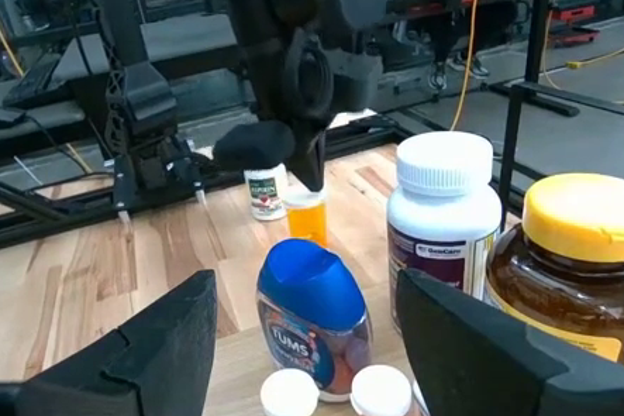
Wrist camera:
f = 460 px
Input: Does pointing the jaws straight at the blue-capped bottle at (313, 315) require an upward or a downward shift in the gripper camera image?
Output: I'd say down.
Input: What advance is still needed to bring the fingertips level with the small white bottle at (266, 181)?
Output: 40.4 cm from the fingertips.
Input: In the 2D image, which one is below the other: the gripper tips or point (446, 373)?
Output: In the 2D image, point (446, 373) is below the gripper tips.
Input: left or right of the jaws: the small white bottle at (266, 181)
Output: Left.
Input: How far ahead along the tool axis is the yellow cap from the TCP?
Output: Roughly 6.1 cm.
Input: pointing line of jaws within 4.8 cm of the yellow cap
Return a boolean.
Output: false
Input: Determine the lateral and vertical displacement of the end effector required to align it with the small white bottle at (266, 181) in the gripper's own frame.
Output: Shift 1.6 cm left and 9.7 cm down.
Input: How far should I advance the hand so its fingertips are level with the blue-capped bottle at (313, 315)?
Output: That'd be 10.2 cm.
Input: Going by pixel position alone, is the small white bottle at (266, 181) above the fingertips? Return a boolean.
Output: True.
